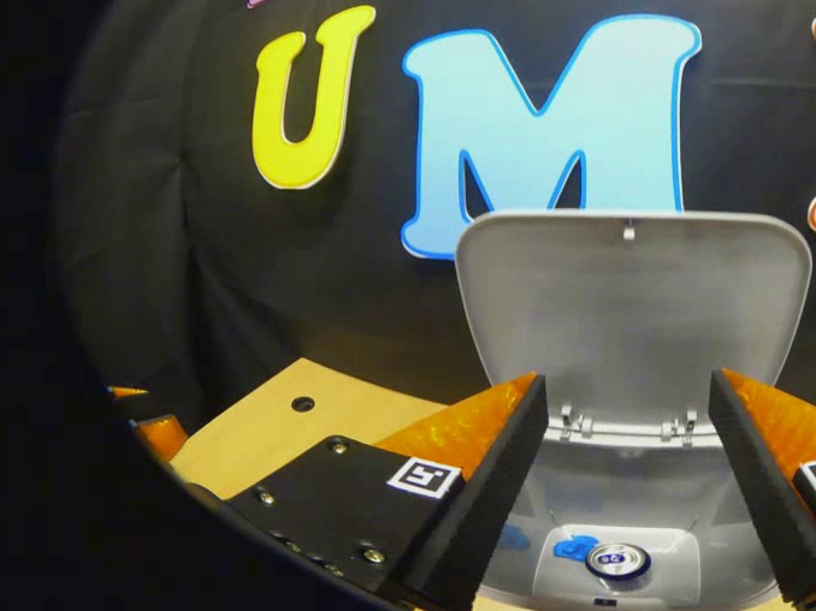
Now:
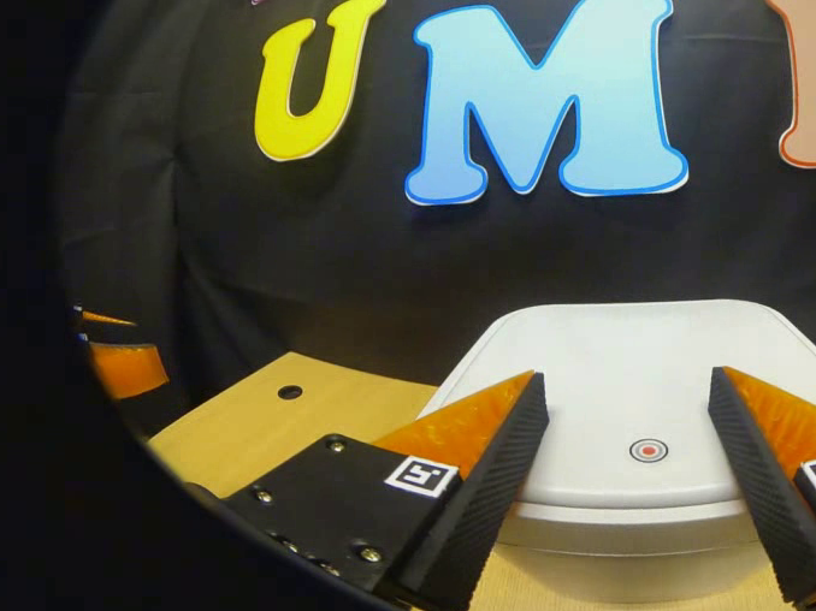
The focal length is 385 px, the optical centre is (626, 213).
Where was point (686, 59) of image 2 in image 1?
[713, 109]
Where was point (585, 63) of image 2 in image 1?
[594, 109]
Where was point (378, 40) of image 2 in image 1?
[369, 62]
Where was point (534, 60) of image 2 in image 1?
[536, 104]
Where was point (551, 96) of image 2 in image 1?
[554, 150]
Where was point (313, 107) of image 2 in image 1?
[307, 135]
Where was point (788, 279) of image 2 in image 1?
[798, 340]
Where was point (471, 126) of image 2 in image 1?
[466, 179]
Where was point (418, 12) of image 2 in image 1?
[410, 31]
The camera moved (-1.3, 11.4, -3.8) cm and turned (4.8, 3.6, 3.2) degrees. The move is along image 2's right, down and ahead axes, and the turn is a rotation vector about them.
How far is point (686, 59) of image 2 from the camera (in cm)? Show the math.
In image 1: (713, 109)
Lens distortion: too large to triangulate
Depth: about 42.2 cm
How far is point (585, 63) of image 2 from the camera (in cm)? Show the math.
In image 1: (594, 109)
Lens distortion: too large to triangulate
Depth: about 41.4 cm
